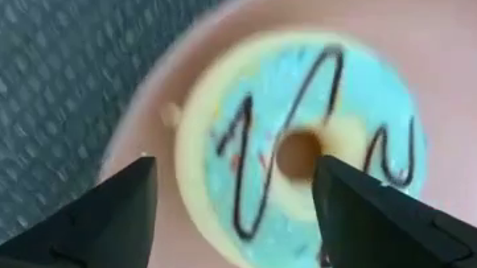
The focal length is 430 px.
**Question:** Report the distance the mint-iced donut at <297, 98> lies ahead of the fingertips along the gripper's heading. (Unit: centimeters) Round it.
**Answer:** To be level with the mint-iced donut at <297, 98>, the gripper must still advance 2 centimeters.

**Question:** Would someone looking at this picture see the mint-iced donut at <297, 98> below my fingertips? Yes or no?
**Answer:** No.

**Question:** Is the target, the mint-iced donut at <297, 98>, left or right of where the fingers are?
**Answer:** Relative to the end effector, the mint-iced donut at <297, 98> falls on the right.

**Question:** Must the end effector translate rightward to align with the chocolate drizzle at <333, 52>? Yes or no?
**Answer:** yes

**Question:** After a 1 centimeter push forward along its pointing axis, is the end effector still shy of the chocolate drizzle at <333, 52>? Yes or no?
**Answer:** yes

